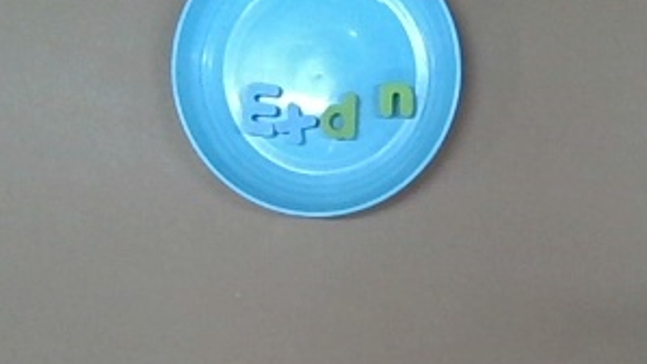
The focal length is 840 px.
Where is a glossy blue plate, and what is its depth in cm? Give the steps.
Pixel: (317, 1)
Opposite edges: (172, 69), (461, 69)
Size in pixels = 461 - 172 = 289 px
Actual size: about 20.0 cm
Distance from the camera = focal length * actual size / size in pixels = 840 * 20.0 / 289 = 58.1 cm
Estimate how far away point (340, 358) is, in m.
0.62
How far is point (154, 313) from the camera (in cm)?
62.2
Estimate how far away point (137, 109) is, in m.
0.61
